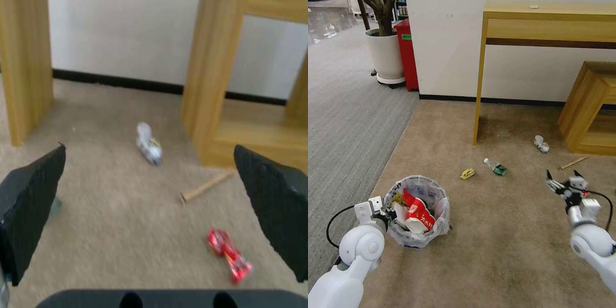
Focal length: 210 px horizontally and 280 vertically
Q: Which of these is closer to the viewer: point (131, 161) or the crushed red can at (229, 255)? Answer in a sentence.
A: In this photo, of point (131, 161) and the crushed red can at (229, 255), the one closer to the camera is the crushed red can at (229, 255).
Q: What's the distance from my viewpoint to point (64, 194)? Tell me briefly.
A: Point (64, 194) appears at a camera distance of 55.5 centimeters.
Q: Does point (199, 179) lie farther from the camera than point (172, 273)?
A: Yes.
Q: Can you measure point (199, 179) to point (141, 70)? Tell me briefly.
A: From point (199, 179) to point (141, 70) it is 74.3 centimeters.
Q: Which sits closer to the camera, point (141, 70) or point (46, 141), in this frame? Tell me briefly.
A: Depth-wise, of point (141, 70) and point (46, 141), the nearer is point (46, 141).
